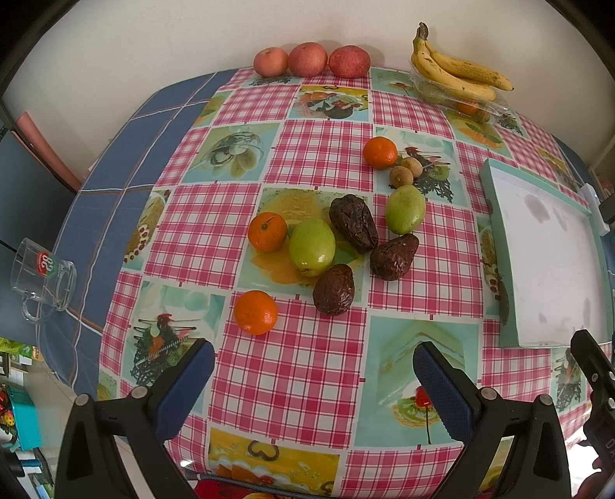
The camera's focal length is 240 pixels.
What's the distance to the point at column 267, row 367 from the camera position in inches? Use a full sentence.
The point at column 267, row 367 has a depth from the camera of 7.0 inches.
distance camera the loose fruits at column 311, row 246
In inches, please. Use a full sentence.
The loose fruits at column 311, row 246 appears at a camera distance of 7.4 inches.
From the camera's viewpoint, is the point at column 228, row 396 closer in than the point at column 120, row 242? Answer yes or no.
yes
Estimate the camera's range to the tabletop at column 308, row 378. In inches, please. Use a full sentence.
The estimated depth of the tabletop at column 308, row 378 from the camera is 6.7 inches.
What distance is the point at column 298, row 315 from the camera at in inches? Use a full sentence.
In this image, the depth of the point at column 298, row 315 is roughly 7.7 inches.
